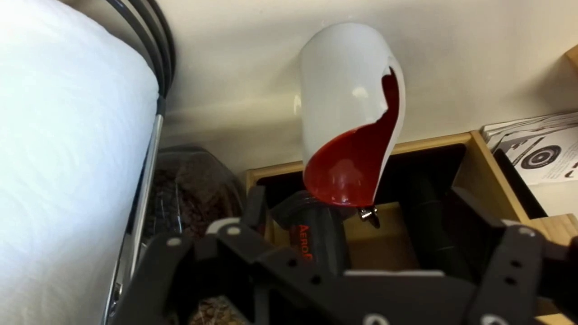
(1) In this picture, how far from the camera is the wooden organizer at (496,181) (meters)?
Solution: 0.321
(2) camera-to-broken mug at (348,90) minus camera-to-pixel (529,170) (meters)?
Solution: -0.225
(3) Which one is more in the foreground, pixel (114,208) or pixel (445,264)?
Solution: pixel (114,208)
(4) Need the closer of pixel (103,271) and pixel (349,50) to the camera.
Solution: pixel (103,271)
